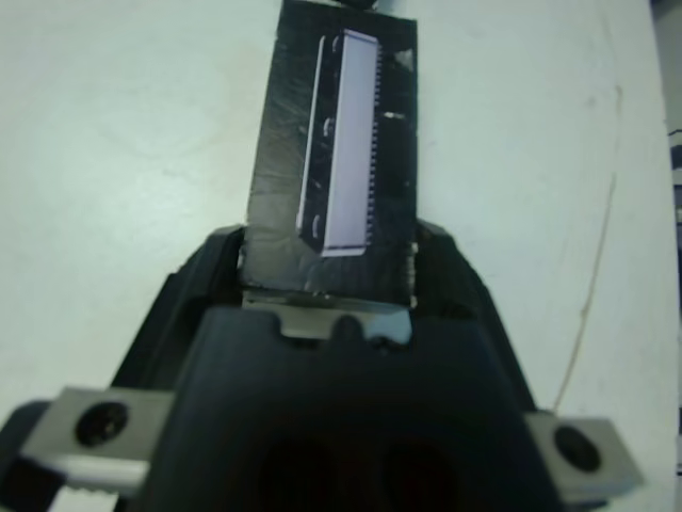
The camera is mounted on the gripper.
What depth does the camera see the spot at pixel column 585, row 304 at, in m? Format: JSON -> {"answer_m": 0.146}
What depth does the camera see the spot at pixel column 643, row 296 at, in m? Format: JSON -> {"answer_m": 0.155}
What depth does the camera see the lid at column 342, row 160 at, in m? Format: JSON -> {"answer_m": 0.103}
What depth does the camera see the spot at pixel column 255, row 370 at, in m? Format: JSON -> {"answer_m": 0.048}
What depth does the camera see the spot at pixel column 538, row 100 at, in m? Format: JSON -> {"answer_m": 0.174}
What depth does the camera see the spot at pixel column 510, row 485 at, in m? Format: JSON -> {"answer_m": 0.038}
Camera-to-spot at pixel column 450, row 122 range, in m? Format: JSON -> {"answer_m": 0.158}
